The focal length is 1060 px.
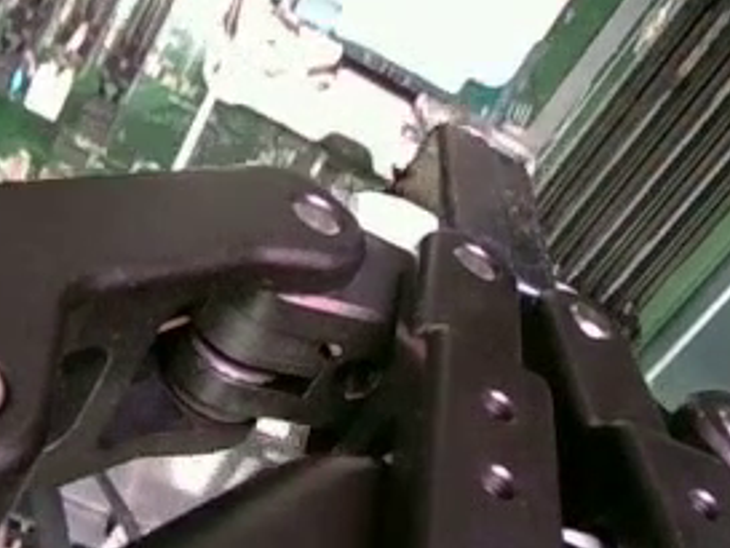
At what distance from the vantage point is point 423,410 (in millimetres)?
91

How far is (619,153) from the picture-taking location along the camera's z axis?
9.00 inches

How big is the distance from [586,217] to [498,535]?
0.535 ft

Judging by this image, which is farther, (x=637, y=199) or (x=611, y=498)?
(x=637, y=199)

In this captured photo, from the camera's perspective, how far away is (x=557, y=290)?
13.4 cm

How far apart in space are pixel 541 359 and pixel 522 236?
0.087ft

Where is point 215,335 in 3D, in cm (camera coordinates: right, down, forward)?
(-1.6, 0.6, 11.1)

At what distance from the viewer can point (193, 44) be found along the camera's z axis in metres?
0.219

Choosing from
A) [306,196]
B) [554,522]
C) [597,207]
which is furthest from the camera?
[597,207]

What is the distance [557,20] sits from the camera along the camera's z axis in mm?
210

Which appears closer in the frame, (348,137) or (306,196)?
(306,196)

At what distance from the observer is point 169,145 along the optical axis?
234 mm

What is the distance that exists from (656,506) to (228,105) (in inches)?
6.11

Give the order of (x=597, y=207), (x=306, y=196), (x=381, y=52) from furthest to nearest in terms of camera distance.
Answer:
(x=597, y=207) → (x=381, y=52) → (x=306, y=196)

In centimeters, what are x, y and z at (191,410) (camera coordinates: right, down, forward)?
(-1.9, 1.5, 11.4)

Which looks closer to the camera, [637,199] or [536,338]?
[536,338]

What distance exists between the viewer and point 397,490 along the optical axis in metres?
0.086

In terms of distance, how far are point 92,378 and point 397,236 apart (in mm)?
55

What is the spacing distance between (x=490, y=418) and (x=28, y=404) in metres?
0.040

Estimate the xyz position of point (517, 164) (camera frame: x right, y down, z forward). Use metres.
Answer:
(0.024, -0.017, 0.166)

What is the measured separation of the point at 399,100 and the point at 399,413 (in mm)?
132

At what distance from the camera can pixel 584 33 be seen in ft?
0.702

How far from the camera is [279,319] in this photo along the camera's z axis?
0.361 feet
